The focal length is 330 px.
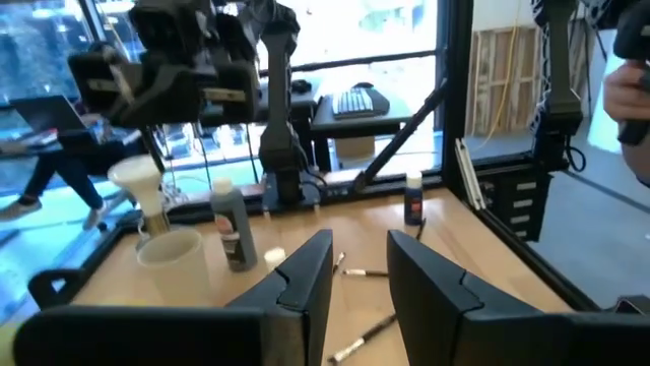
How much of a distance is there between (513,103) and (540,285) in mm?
3428

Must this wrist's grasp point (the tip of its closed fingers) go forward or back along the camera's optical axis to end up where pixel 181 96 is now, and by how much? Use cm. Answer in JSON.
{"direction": "forward", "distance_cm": 20.2}

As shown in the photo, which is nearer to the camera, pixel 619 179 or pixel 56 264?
pixel 56 264

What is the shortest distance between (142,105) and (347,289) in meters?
0.36

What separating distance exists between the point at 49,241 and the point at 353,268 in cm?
285.9

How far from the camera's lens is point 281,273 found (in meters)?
0.07

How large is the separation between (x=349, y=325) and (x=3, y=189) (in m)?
3.17

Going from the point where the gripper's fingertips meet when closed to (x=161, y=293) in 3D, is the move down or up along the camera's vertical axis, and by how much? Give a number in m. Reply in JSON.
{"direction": "down", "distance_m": 0.125}

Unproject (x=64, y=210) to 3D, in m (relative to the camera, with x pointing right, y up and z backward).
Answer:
(-2.319, -0.218, -2.862)

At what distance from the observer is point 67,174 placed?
217.4cm

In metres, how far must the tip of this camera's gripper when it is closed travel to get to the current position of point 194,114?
0.27

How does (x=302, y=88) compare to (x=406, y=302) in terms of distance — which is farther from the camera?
(x=302, y=88)

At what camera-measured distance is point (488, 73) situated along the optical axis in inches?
126.06

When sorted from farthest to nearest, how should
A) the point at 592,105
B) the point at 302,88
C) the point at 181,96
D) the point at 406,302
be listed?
1. the point at 592,105
2. the point at 302,88
3. the point at 181,96
4. the point at 406,302

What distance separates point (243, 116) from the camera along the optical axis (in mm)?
352

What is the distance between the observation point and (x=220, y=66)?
331mm

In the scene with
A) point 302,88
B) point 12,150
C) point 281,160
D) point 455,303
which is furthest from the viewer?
point 12,150

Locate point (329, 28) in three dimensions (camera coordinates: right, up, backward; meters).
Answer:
(0.015, 1.557, -3.246)

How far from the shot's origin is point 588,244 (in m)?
1.77

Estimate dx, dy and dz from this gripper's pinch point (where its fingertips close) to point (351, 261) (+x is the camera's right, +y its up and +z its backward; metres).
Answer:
(0.030, -0.107, -0.439)

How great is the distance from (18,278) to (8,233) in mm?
825

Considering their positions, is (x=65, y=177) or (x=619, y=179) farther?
(x=619, y=179)

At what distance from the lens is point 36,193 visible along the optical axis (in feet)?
6.79

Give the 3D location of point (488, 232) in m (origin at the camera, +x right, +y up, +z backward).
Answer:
(0.284, -0.082, -0.582)

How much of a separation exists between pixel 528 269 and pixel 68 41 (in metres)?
3.84

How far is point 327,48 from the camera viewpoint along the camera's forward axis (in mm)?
3310

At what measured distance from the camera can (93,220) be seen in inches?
95.58
